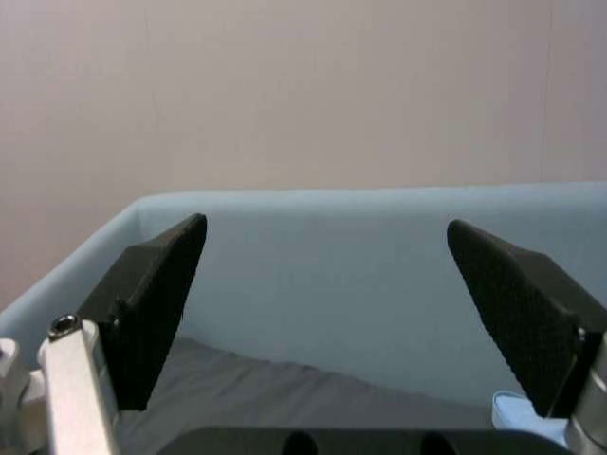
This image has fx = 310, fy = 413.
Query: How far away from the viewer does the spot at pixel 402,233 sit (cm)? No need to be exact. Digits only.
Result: 74
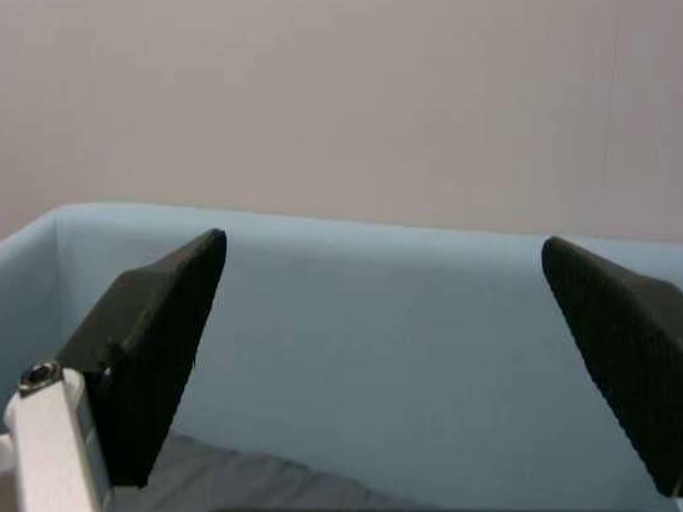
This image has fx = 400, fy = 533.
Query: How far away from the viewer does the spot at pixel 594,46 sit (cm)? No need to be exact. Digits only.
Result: 66
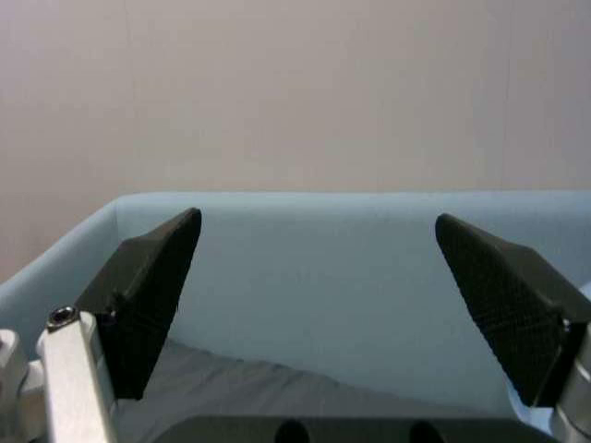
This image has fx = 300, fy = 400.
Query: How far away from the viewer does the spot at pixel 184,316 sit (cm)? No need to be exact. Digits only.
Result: 102
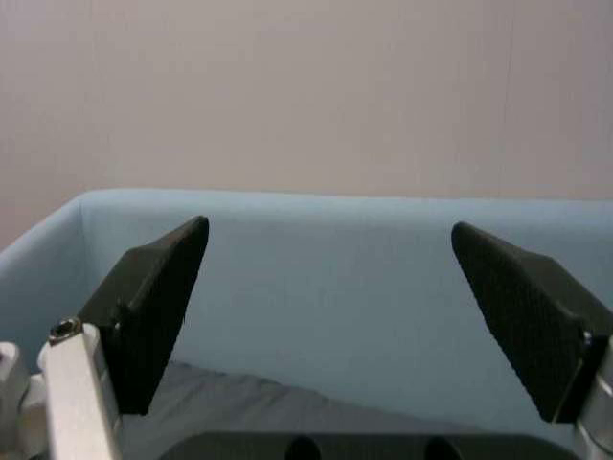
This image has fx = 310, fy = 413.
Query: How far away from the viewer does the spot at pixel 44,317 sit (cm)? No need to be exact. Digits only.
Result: 88
